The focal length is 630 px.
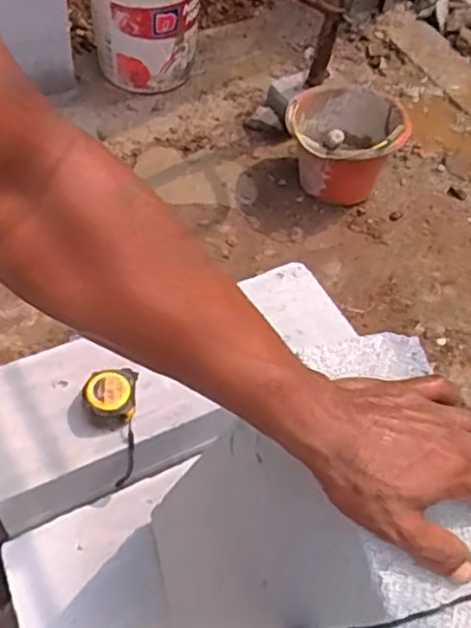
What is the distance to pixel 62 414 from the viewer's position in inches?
37.50

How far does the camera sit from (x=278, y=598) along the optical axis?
552 millimetres

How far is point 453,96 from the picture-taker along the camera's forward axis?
1.95 m

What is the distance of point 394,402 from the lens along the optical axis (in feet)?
1.34

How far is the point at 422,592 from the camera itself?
15.65 inches

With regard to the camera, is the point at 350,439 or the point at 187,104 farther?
the point at 187,104

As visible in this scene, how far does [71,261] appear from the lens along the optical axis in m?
0.29

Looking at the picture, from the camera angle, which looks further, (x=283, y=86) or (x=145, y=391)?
(x=283, y=86)

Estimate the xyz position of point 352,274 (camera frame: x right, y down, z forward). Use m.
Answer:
(0.267, -0.092, 1.447)

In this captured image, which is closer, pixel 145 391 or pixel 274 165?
pixel 145 391

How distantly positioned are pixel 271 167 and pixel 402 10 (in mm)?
896

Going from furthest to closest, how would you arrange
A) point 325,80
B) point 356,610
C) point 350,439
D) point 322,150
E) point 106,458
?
1. point 325,80
2. point 322,150
3. point 106,458
4. point 356,610
5. point 350,439

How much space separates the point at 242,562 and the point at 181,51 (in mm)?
1492

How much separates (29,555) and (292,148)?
117.6cm

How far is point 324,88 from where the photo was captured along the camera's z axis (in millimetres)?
1607

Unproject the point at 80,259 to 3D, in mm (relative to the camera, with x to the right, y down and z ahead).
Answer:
(-71, -25, 289)

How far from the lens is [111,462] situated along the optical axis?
0.94 m

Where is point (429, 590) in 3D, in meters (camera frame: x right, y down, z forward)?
(0.116, 0.164, 0.399)

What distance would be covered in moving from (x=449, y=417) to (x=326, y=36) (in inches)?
56.00

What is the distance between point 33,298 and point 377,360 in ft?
0.84

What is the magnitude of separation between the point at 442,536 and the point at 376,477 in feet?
0.18

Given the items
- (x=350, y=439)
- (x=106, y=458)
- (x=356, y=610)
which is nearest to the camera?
(x=350, y=439)

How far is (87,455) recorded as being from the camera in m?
0.92
